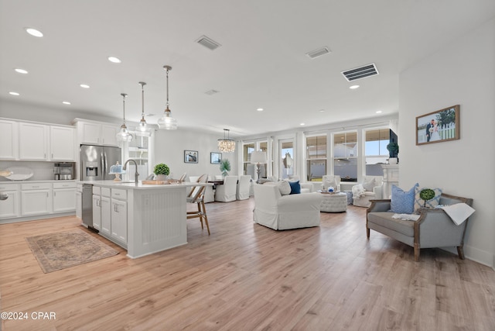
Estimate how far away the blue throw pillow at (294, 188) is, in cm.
463.9
